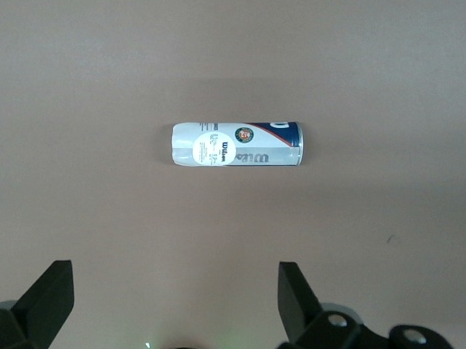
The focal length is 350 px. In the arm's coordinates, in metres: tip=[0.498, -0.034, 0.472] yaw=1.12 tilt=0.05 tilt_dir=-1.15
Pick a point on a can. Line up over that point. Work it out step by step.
Can: pixel (201, 143)
Spot straight below the gripper: (199, 155)
Gap right in the picture ≈ 0.003 m
Gap up in the picture ≈ 0.021 m
Picture right, in the arm's axes = (cos(yaw), sin(yaw)) = (cos(1.12), sin(1.12)) = (0.436, 0.900)
Picture up, in the arm's axes = (-sin(yaw), cos(yaw)) = (-0.900, 0.436)
Move = gap right × picture right + gap up × picture up = 0.003 × (0.436, 0.900) + 0.021 × (-0.900, 0.436) = (-0.018, 0.012) m
Goal = tip + move = (0.498, -0.034) + (-0.018, 0.012) = (0.480, -0.022) m
Distance to move = √((-0.018)² + 0.012²) = 0.022 m
Lined up already (within 0.02 m)? 0.022 ≥ 0.02, so no
